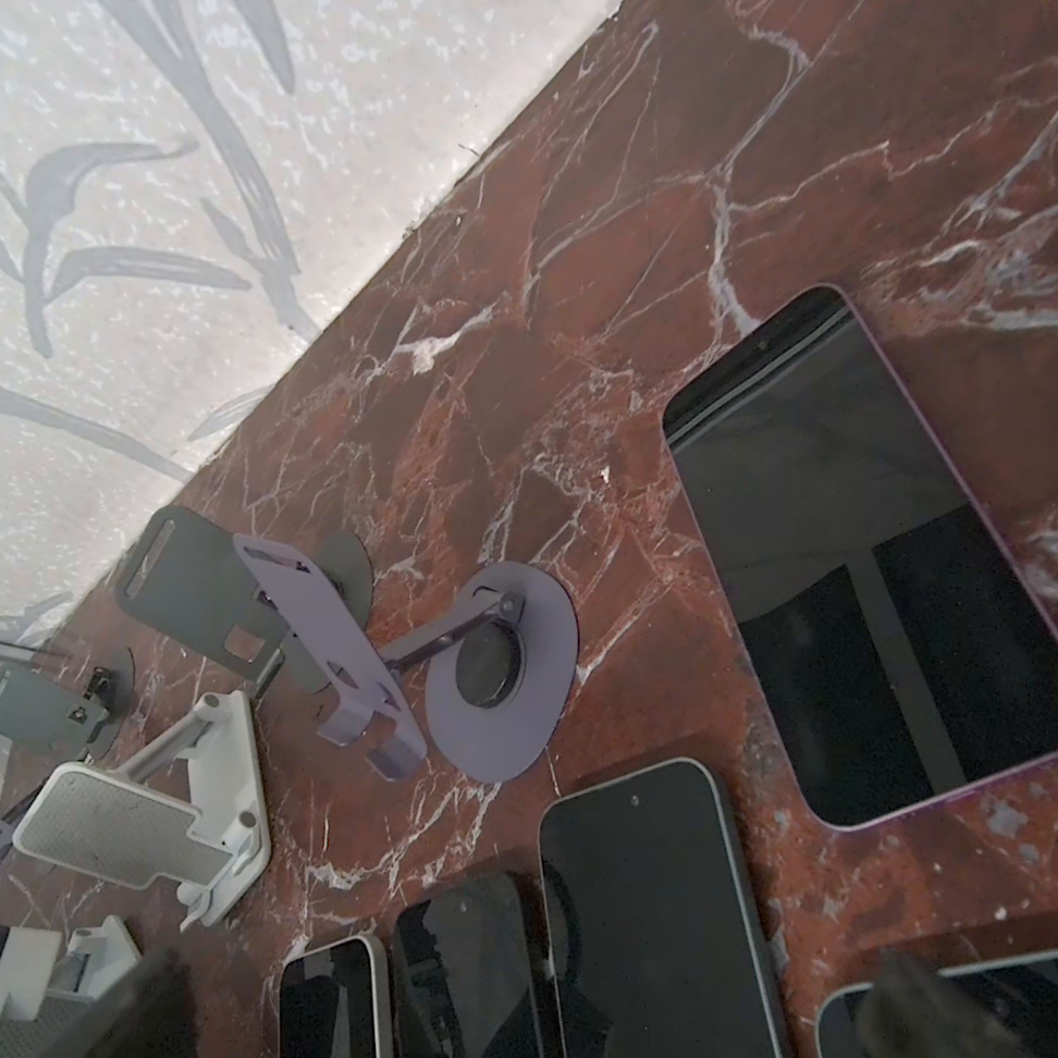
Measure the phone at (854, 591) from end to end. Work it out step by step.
Real size ≈ 14.4 cm
Endpoints: (715, 363), (972, 783)
Size in pixels = √((972 − 715)² + (783 − 363)²) = 492 px
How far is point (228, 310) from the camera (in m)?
0.543
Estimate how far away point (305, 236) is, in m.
0.504
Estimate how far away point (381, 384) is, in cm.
43.7
